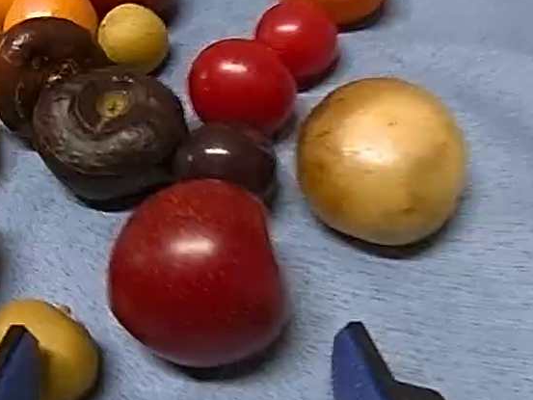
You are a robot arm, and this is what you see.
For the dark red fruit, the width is 38 millimetres.
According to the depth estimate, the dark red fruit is 117 millimetres from the camera.
